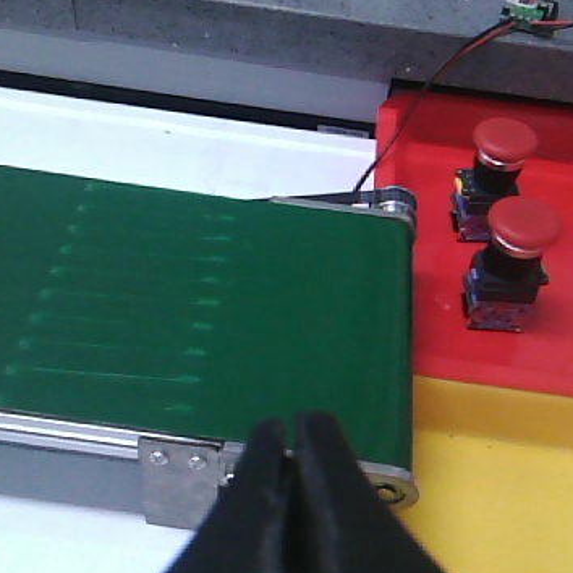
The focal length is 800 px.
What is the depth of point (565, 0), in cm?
55.4
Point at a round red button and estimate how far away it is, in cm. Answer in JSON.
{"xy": [523, 224], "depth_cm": 41.7}
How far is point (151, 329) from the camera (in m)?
0.36
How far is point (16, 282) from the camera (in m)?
0.37
